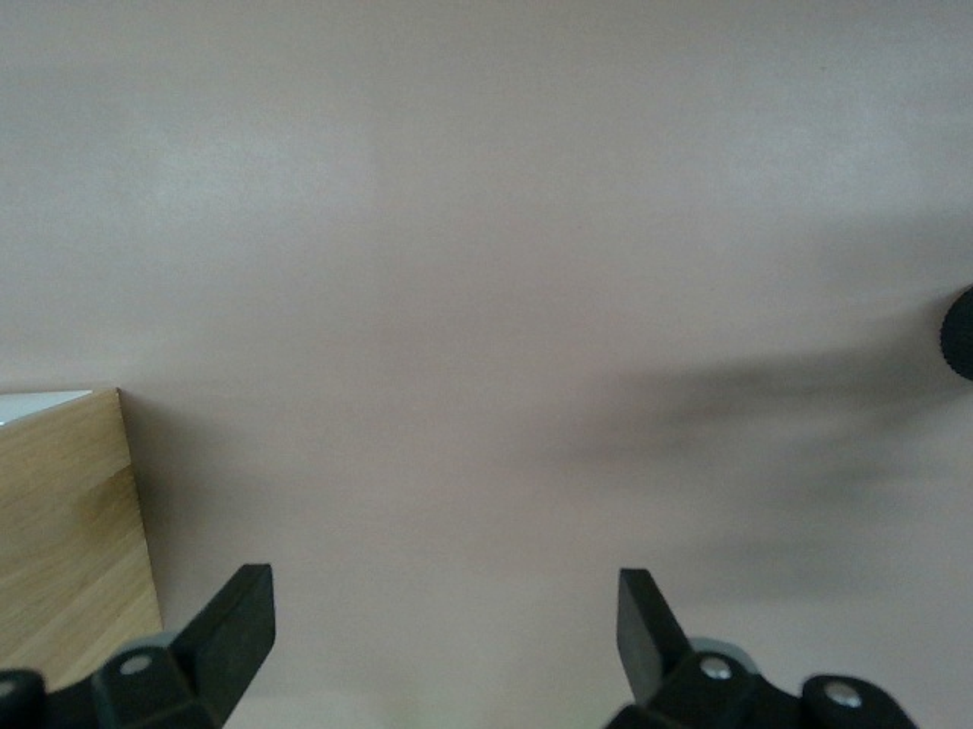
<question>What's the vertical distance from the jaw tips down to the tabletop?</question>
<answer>approx. 14.8 in</answer>
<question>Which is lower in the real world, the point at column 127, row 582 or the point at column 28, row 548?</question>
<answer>the point at column 127, row 582</answer>
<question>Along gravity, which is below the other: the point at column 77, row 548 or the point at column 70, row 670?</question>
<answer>the point at column 77, row 548</answer>
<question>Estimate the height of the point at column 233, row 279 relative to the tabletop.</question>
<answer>approx. 0.0 in</answer>
